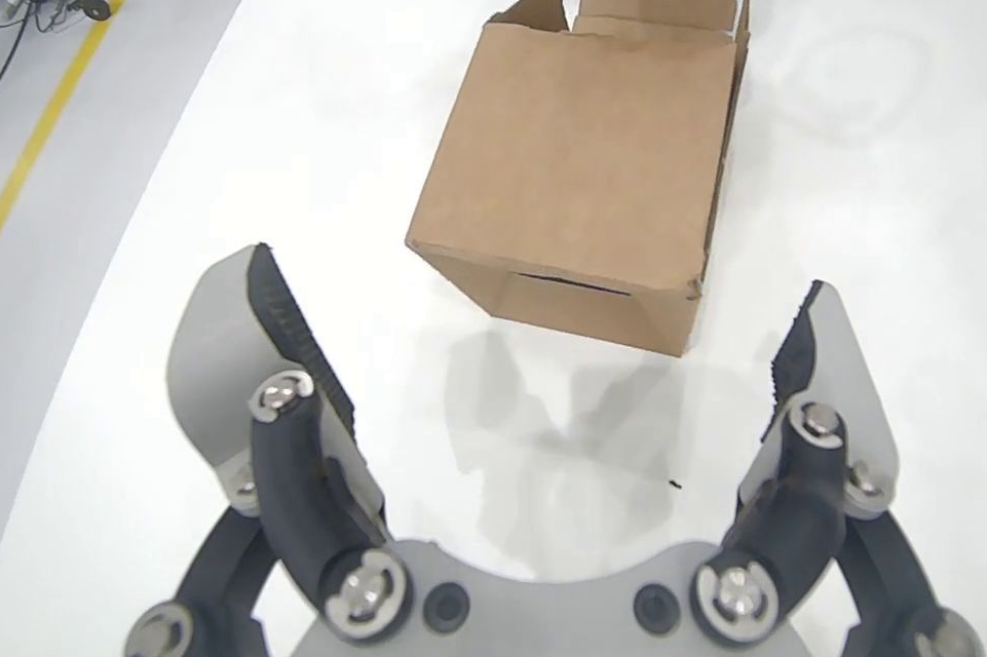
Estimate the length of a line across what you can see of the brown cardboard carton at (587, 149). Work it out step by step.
Real size ≈ 7.8 cm
Endpoints: (447, 123), (723, 175)
Apparent size = sqrt((723 - 447)^2 + (175 - 123)^2) = 281 px
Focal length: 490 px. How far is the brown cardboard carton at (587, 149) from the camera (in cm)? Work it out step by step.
Depth = focal length * real size / apparent size = 490 * 7.8 / 281 = 13.6 cm
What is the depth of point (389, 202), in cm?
23.6
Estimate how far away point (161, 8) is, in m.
1.40
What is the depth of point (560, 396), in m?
0.19
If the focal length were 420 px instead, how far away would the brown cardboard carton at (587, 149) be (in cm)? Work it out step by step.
Depth = focal length * real size / apparent size = 420 * 7.8 / 281 = 11.7 cm
